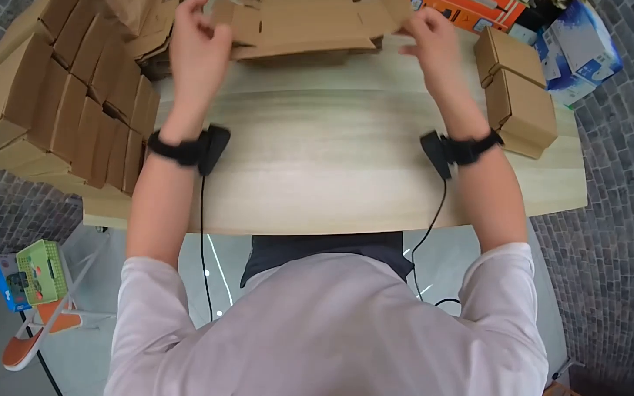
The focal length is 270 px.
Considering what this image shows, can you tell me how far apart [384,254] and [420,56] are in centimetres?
38.3

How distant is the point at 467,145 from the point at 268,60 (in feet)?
1.117

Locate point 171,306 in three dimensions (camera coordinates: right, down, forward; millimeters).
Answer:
(-160, 126, 253)

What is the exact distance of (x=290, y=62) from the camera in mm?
411

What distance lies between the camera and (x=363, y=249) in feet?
1.707

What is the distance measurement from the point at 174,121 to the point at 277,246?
339mm

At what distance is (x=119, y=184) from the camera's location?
0.319 metres

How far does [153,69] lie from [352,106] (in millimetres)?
366

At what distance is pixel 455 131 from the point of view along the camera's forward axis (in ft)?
0.982

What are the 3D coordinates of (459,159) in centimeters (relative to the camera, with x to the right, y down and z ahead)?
(19.3, -4.8, 32.1)

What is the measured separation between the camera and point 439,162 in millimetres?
351

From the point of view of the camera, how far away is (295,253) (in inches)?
20.16

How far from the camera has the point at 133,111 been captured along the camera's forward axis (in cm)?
34.1

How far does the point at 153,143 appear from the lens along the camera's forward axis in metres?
0.272

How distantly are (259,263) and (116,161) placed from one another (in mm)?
348

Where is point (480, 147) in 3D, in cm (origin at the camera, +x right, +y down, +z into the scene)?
(20.8, -5.9, 29.0)

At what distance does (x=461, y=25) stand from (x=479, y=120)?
0.343 m

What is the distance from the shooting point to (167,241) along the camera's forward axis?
297mm

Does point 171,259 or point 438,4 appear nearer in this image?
point 171,259
